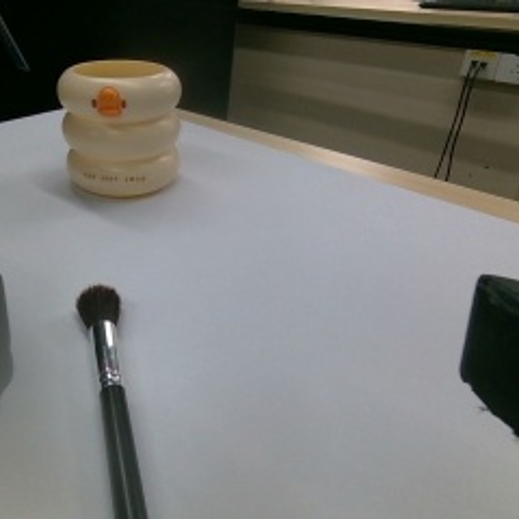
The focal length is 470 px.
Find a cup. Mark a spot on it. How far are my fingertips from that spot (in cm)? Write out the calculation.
Where the fingertips would meet: pixel (231, 294), depth ≈ 11.2 cm
Cup: pixel (122, 126), depth ≈ 36.8 cm
Forward = object depth - fingertip depth = 36.8 - 11.2 = 25.6 cm
Right of the fingertips ≈ -6.5 cm
Down from the fingertips ≈ -11.3 cm
Straight-line distance = sqrt(forward^2 + right^2 + down^2) = sqrt(25.6^2 + (-6.5)^2 + (-11.3)^2) = 28.7 cm
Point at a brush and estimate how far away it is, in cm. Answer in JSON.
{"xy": [109, 401], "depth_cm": 20.6}
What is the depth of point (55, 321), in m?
0.267
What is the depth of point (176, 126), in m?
0.401
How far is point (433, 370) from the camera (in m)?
0.236
